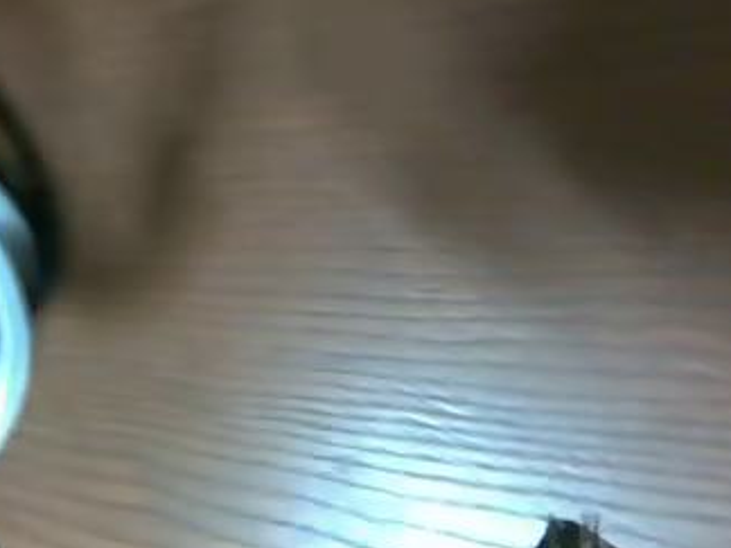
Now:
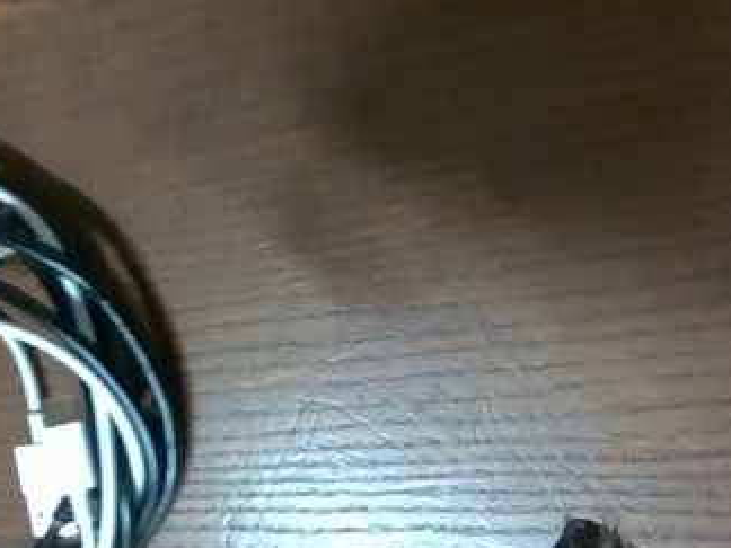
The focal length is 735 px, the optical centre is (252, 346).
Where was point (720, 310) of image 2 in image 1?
out of view
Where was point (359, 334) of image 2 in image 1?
out of view
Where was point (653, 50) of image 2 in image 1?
out of view
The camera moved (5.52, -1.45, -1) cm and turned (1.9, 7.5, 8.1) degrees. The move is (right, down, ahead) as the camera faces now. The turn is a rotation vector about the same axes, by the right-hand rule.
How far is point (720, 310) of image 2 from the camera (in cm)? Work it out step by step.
In image 1: out of view, so can't triangulate
Depth by eye ≈ 14.5 cm
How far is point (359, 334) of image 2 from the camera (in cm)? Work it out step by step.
In image 1: out of view, so can't triangulate
Depth by eye ≈ 16.6 cm
